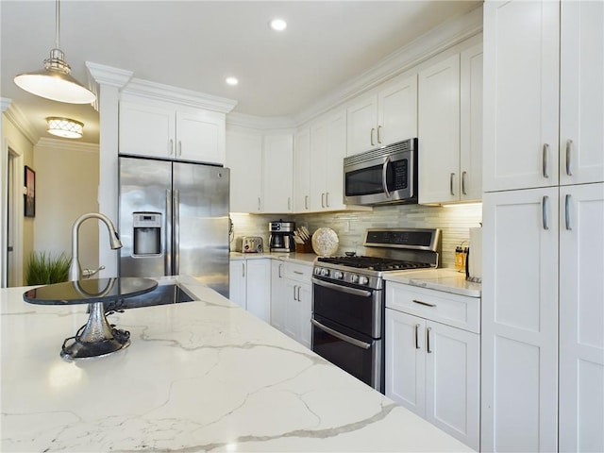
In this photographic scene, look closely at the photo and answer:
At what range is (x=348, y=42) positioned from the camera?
2264 millimetres

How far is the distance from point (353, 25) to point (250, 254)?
7.93 ft

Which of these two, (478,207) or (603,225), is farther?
(478,207)

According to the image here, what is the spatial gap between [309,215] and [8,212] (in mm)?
3534

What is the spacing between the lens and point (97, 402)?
2.04 ft

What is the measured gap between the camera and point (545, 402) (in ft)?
4.44

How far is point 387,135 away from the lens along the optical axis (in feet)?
8.45

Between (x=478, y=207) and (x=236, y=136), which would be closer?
(x=478, y=207)

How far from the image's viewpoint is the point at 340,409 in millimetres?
591

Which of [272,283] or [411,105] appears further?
[272,283]

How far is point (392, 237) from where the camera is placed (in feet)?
9.24

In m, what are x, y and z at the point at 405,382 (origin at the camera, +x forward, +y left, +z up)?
(1.98, -0.61, -0.92)

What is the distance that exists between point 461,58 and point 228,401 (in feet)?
7.39

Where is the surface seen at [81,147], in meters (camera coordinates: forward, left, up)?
(4.98, 3.27, 1.17)

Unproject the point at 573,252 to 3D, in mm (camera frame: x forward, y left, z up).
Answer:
(1287, -1039, -99)

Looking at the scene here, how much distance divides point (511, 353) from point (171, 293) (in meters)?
1.71

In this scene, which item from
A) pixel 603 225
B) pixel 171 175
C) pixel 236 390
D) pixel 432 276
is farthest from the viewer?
pixel 171 175

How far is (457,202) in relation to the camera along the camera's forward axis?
2152 millimetres

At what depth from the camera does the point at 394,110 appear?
8.23ft

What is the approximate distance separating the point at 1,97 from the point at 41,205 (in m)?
1.91

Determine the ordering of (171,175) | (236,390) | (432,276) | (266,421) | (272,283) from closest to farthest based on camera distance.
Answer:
(266,421) → (236,390) → (432,276) → (171,175) → (272,283)

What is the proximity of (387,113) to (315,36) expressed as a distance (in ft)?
2.57

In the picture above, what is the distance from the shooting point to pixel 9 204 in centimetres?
395
